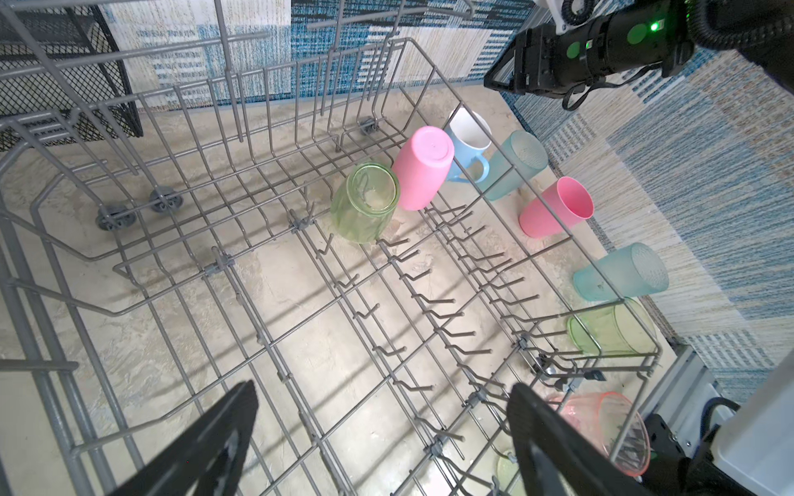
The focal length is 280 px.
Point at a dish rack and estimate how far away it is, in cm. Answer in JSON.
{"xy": [197, 200], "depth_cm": 37.3}
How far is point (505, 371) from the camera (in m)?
0.419
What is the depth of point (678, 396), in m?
0.519
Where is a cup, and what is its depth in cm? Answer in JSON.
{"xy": [423, 160], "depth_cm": 34.2}
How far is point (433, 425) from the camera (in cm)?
36.1
